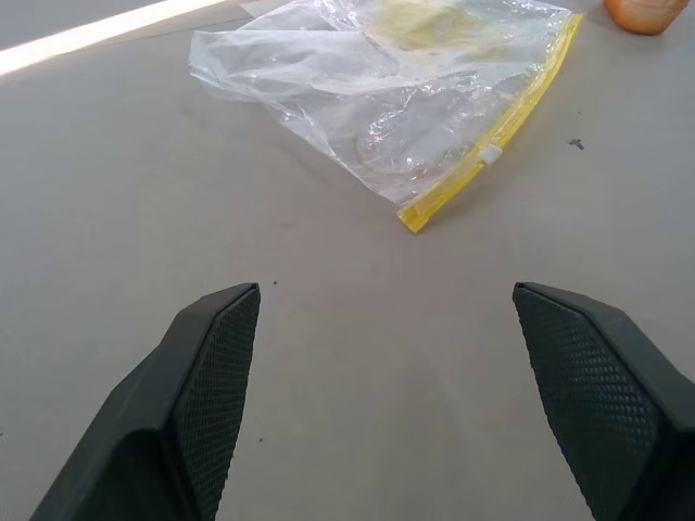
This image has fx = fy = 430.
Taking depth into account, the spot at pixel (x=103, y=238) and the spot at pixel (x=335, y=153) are 0.100 m apart.
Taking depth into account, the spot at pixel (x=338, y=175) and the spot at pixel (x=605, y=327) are 0.131 m apart.
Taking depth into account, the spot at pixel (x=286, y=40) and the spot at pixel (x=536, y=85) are 0.148 m apart.
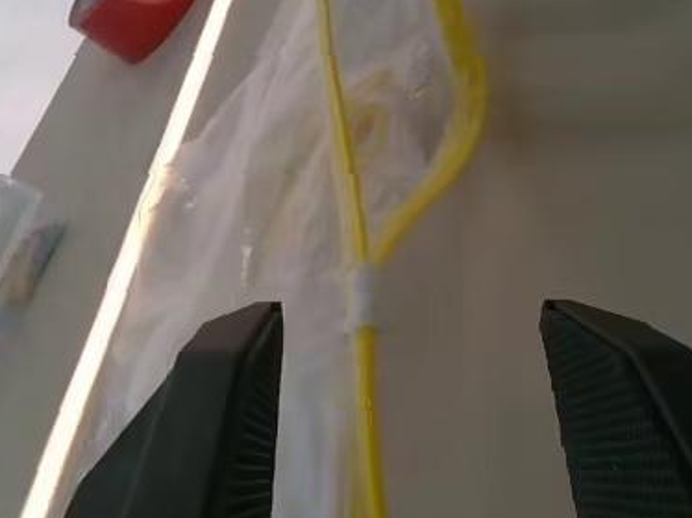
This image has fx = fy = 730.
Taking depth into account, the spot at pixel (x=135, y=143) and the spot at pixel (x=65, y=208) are 0.078 m apart.
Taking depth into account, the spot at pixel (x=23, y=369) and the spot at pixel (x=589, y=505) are 0.368 m apart.
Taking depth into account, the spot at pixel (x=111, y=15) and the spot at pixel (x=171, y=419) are 0.459 m apart.
